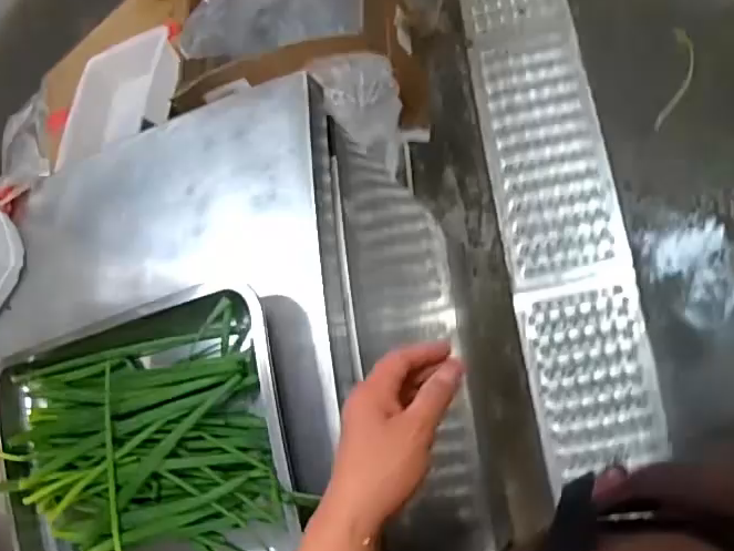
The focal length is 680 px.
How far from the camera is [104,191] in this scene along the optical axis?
0.752 meters

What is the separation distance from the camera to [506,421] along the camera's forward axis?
1.289 m

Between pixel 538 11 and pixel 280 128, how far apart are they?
1034mm

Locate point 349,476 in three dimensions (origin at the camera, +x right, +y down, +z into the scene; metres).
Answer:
(-0.014, 0.118, 0.396)

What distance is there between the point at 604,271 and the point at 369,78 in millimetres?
609

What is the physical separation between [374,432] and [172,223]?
38.7 cm

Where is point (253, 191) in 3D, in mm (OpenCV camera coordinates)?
(-115, -82, 669)

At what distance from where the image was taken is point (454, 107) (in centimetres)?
148.9

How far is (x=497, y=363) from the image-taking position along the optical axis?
132.4 centimetres

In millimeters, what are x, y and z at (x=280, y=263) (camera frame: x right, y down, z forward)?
(-80, -12, 629)

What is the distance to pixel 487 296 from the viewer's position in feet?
4.483

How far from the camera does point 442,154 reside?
1477mm

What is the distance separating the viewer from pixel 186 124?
0.742 meters

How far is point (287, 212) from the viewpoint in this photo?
64.8 cm

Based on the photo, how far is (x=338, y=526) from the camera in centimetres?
38.0
